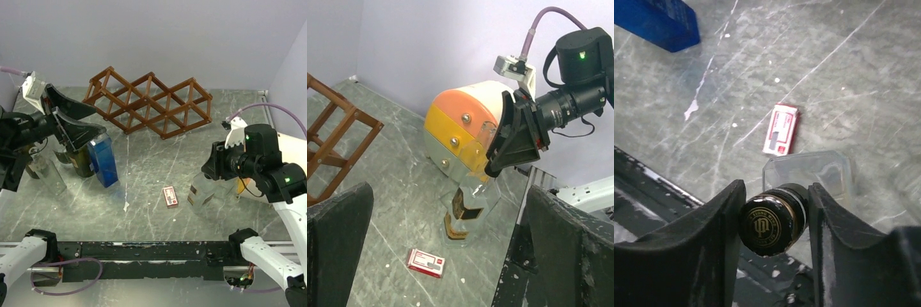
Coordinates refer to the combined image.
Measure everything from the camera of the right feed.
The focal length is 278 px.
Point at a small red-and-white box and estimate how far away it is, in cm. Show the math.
Pixel: (781, 130)
Opposite edges: (775, 155), (788, 104)
Size in pixels = √((788 − 775)² + (155 − 104)²) = 53 px
Real size ≈ 7.5 cm
Distance = focal length × real size ÷ size in pixels = 278 × 7.5 ÷ 53 = 39.3 cm
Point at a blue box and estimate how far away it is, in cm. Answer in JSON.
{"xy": [650, 18], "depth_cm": 36.1}
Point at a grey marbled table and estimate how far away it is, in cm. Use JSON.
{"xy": [870, 77], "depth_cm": 37.8}
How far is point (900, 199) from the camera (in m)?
0.37
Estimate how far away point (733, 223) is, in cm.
11.2
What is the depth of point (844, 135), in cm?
38.7
